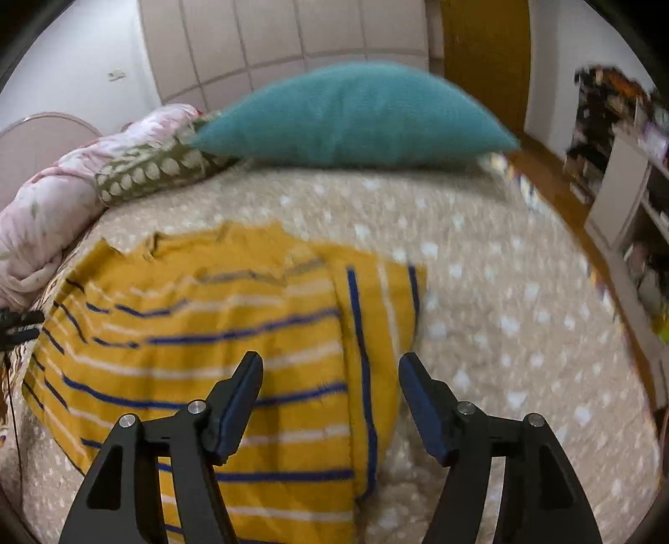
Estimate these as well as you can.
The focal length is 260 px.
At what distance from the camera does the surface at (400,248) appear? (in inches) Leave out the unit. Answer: 8.6
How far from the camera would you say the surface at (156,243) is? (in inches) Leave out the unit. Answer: 10.7
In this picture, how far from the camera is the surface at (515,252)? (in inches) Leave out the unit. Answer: 7.5
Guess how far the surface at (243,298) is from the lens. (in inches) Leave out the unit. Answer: 6.0
